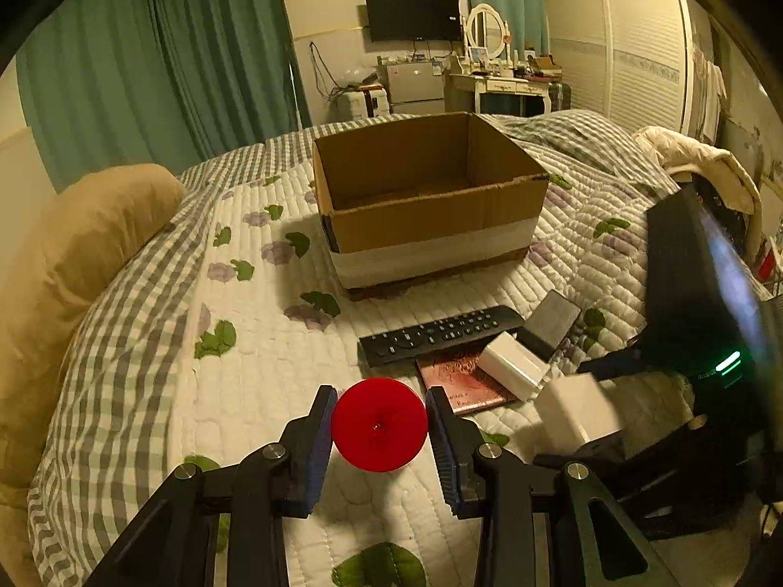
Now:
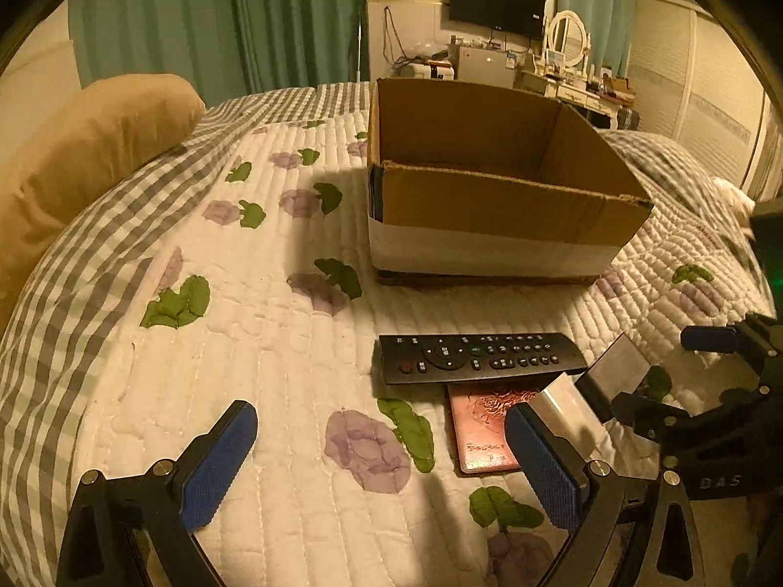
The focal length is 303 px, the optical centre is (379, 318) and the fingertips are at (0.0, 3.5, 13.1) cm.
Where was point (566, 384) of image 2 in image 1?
[507, 340]
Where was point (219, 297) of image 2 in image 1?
[241, 331]
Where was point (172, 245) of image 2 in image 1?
[197, 302]
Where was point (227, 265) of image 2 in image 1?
[239, 309]
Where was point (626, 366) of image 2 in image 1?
[557, 315]
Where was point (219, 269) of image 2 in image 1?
[236, 313]
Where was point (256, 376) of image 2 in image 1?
[280, 377]
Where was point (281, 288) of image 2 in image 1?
[281, 319]
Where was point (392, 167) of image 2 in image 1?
[335, 214]
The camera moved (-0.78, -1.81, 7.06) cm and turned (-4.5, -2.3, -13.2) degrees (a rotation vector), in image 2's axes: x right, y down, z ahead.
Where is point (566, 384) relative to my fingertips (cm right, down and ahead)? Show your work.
In image 1: (507, 340)
Lens distortion: too large to triangulate
Estimated depth ≈ 16.4 cm
Right of the camera ≈ 12.0 cm
Down from the camera ≈ 4.2 cm
From the fingertips = (right, down, depth) - fingertips = (12.0, 4.2, 16.4) - (0.0, 3.5, 13.1) = (12.0, 0.7, 3.3) cm
Would closing now pinch that exact spot? no
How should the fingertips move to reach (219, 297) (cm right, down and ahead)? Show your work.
In image 1: (241, 331)
Lens distortion: too large to triangulate
Estimated depth ≈ 14.5 cm
Right of the camera ≈ -8.6 cm
Down from the camera ≈ -1.1 cm
From the fingertips = (right, down, depth) - fingertips = (-8.6, -1.1, 14.5) - (0.0, 3.5, 13.1) = (-8.6, -4.6, 1.4) cm
Would closing now pinch that exact spot? no
